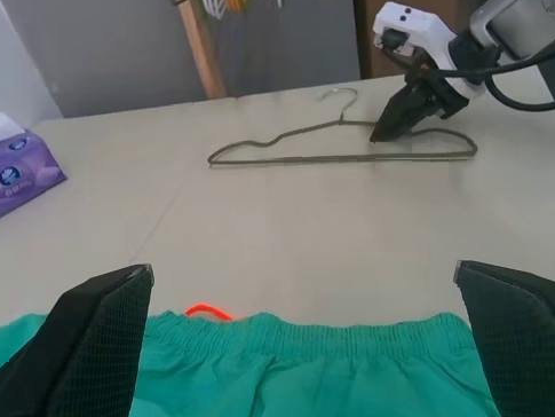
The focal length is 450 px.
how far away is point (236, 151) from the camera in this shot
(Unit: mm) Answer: Approximately 552 mm
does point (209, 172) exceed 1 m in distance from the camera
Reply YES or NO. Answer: NO
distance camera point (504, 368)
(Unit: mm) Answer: Approximately 84 mm
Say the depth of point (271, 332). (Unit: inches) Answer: Approximately 10.7 in
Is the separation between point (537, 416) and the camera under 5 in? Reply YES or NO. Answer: YES
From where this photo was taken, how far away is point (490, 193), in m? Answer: Approximately 0.379 m
